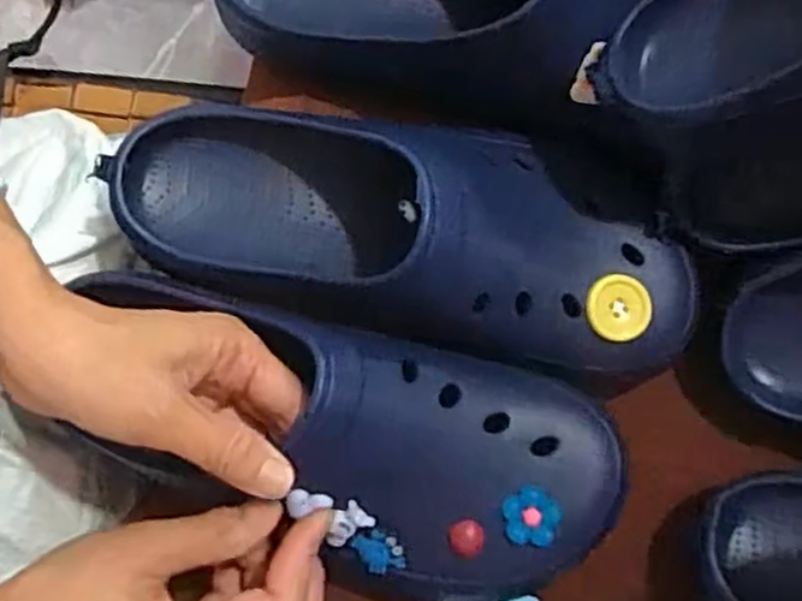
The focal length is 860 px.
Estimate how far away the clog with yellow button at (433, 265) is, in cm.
39.7
